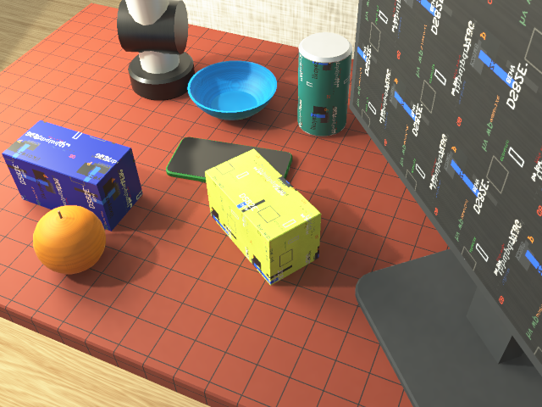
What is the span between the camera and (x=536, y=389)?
0.536 m

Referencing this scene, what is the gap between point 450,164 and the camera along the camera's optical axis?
0.526 meters

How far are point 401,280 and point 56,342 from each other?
1183 millimetres

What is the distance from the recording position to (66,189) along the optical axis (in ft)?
2.202

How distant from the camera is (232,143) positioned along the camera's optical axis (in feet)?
2.573

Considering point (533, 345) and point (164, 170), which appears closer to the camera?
point (533, 345)

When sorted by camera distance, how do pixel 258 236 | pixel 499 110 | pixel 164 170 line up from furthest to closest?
pixel 164 170, pixel 258 236, pixel 499 110

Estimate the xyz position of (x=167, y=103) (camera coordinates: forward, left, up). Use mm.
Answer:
(863, 149, 144)

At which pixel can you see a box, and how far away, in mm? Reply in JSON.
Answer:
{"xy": [74, 171], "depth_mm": 654}

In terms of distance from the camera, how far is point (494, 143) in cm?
45.6

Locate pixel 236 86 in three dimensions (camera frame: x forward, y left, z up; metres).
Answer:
(0.874, 0.050, 0.171)

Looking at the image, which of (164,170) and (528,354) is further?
(164,170)

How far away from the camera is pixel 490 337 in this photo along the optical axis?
0.555 metres

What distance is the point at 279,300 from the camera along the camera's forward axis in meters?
0.621

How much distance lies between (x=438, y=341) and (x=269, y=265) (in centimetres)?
17.9

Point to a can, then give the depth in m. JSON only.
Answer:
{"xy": [323, 83], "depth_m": 0.736}

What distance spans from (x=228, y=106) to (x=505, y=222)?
47.5 cm

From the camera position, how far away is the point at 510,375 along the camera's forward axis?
0.546 meters

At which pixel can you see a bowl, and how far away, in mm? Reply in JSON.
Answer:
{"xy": [232, 89], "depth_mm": 874}

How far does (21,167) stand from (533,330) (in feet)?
1.805
